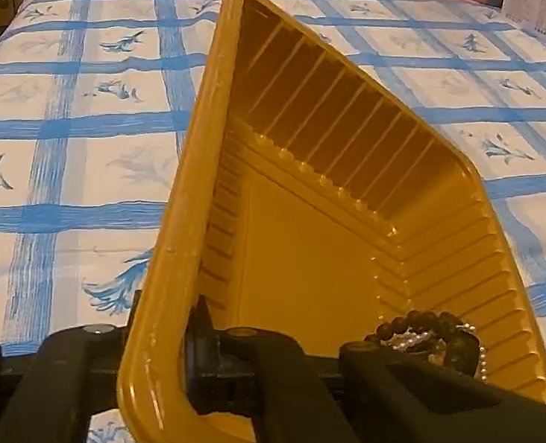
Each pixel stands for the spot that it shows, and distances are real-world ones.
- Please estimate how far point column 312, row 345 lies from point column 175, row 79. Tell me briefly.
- Straight line: 0.336 metres.
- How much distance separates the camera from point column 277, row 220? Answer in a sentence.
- It's about 0.290 metres away.
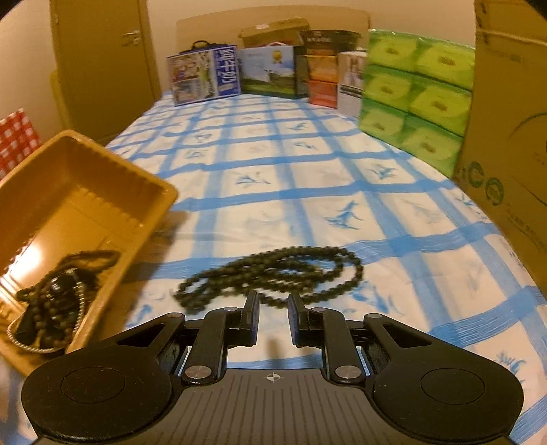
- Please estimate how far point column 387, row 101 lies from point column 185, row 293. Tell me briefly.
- Straight line: 0.498 metres.
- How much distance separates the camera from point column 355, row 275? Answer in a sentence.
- It's about 0.228 metres away.
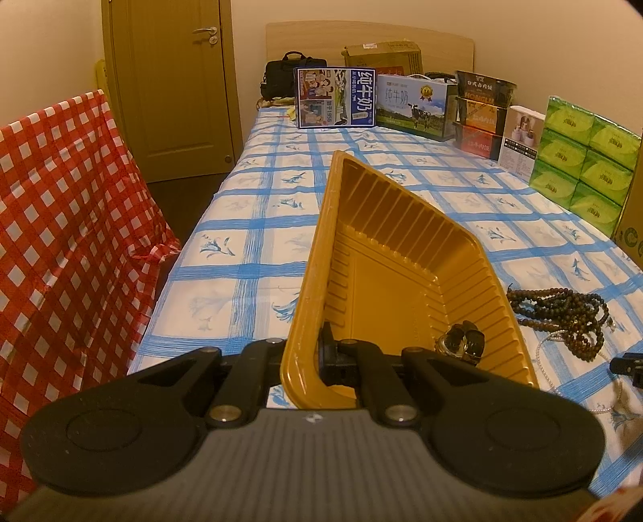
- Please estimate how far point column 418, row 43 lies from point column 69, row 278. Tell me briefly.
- Straight line: 1.980 metres.
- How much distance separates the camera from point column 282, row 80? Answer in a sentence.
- It's about 1.451 metres away.
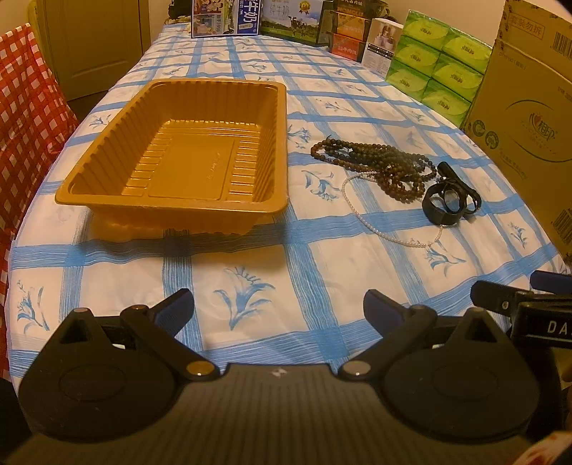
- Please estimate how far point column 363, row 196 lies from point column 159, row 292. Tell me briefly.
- Straight line: 0.243 metres.
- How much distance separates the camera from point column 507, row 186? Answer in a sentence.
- It's about 0.363 metres away.
